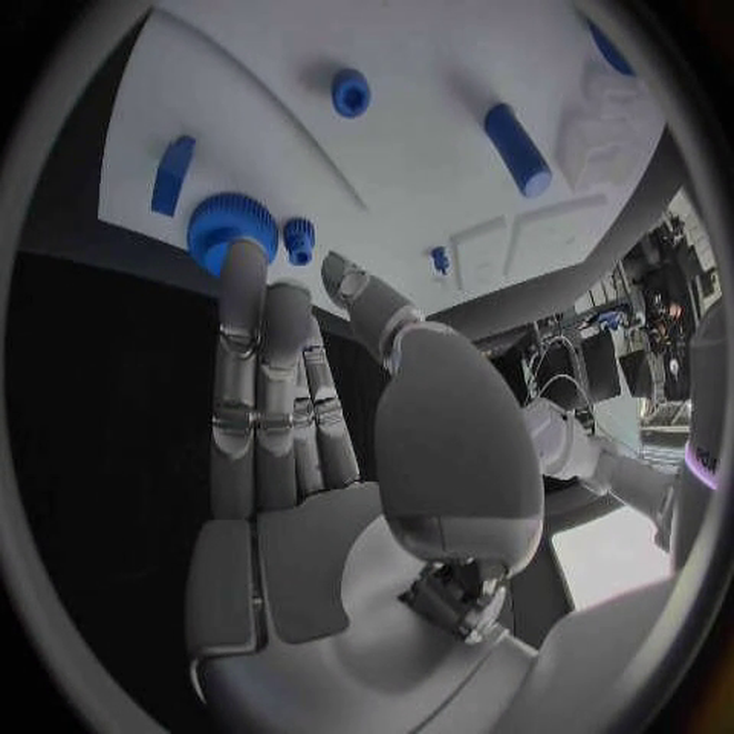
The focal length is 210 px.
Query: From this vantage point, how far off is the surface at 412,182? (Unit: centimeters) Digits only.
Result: 10.0
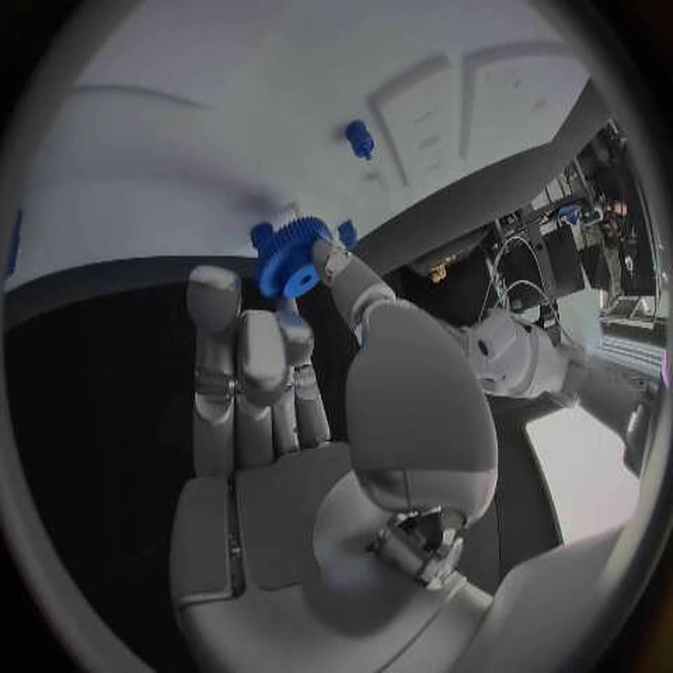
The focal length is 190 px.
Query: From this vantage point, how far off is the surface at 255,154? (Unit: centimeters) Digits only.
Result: 8.5
